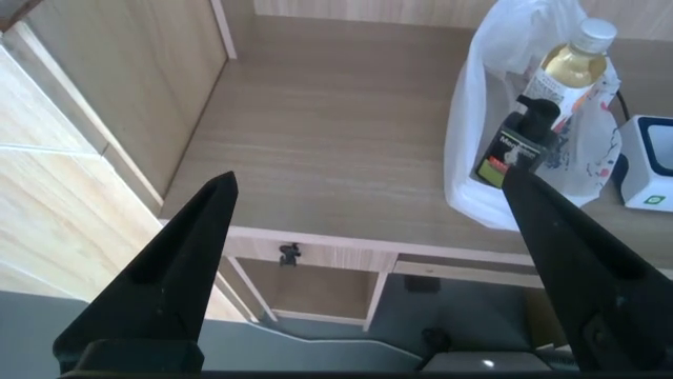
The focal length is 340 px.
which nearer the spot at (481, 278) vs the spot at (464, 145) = the spot at (464, 145)
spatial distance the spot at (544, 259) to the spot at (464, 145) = 292 millimeters
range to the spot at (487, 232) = 419 millimeters
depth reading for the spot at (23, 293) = 1107 millimeters
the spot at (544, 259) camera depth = 105 millimeters
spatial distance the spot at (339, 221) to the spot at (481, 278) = 253 millimeters
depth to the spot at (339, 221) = 428 millimeters
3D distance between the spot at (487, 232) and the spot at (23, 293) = 1369 millimeters
